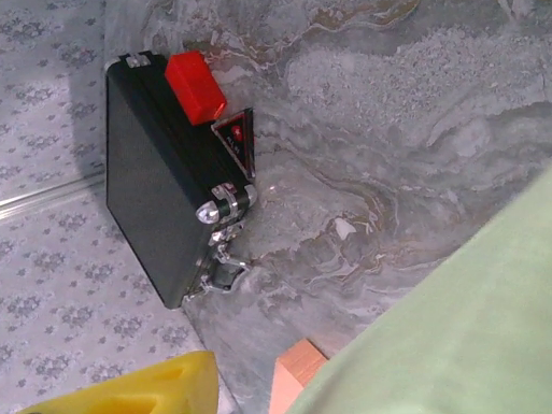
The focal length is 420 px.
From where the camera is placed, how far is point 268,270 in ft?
1.51

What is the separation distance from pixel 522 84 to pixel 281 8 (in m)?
0.17

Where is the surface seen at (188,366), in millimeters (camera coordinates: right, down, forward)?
(-17, 31, 82)

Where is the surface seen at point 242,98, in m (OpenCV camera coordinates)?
(-0.030, -0.097, 0.377)

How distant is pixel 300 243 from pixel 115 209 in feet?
1.13

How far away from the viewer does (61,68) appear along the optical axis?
60.1cm

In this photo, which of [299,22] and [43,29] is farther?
[43,29]

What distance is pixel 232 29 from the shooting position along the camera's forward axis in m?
0.35

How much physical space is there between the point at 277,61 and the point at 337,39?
0.07m

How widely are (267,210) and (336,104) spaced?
0.15 m

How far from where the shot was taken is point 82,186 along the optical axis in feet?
2.79

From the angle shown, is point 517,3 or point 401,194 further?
point 401,194

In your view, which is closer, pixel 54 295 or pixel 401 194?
pixel 401 194

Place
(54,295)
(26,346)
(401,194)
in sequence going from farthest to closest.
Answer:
(54,295), (26,346), (401,194)

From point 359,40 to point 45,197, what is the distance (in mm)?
750

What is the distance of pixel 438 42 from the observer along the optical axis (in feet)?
0.71

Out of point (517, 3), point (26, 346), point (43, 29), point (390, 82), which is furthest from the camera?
point (26, 346)

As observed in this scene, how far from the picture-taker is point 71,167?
81.4 centimetres

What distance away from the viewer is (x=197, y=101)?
1.271ft

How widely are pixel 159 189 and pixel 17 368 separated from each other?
0.48 meters

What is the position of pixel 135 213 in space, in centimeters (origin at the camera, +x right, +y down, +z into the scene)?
(-18.0, 0.8, 54.2)

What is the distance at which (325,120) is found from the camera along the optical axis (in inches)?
11.98

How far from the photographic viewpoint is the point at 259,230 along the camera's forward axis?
0.44m
